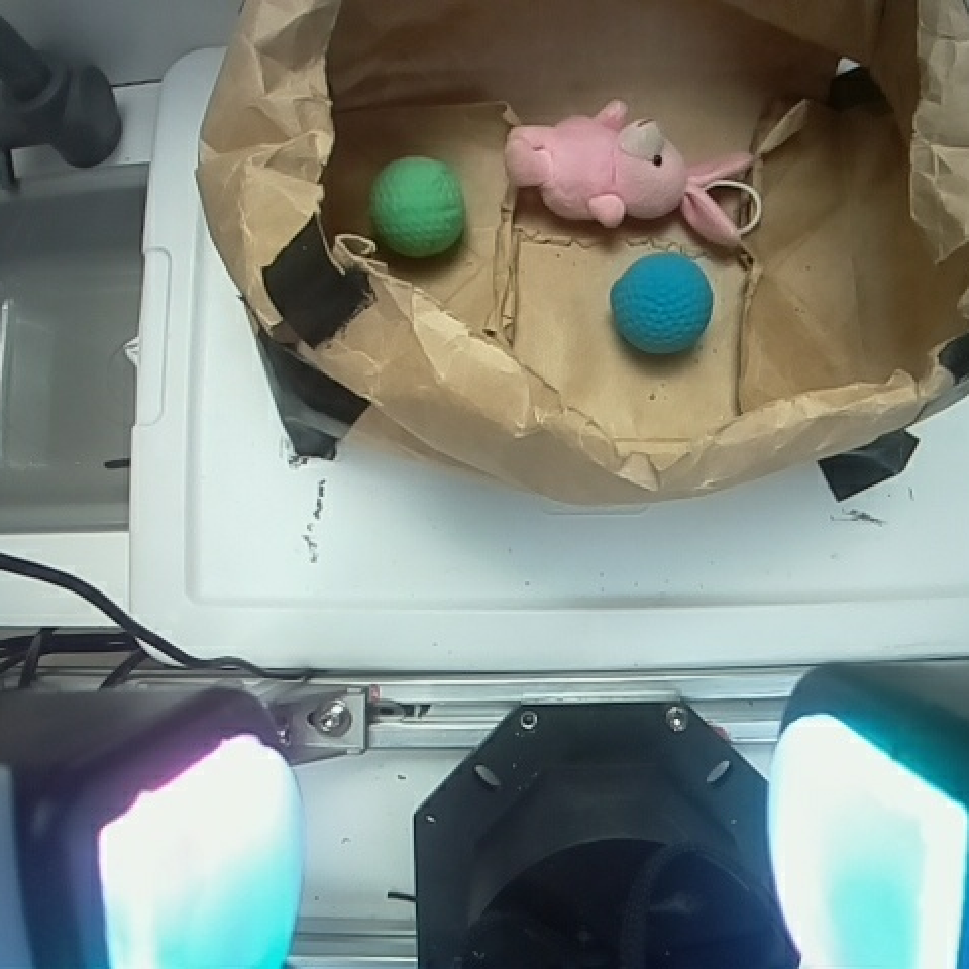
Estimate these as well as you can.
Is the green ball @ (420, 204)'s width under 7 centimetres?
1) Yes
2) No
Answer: 1)
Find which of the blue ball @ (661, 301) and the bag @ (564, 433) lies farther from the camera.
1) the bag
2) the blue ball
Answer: 2)
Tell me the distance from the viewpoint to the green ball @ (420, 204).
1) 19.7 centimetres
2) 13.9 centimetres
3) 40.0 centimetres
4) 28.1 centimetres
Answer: 4)
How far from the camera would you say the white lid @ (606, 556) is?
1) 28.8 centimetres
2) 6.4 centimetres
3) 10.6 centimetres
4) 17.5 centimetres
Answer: 1)
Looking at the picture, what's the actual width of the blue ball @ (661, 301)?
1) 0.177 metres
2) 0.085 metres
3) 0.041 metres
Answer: 3)
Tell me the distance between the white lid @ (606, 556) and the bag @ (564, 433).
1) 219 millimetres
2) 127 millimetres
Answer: 2)
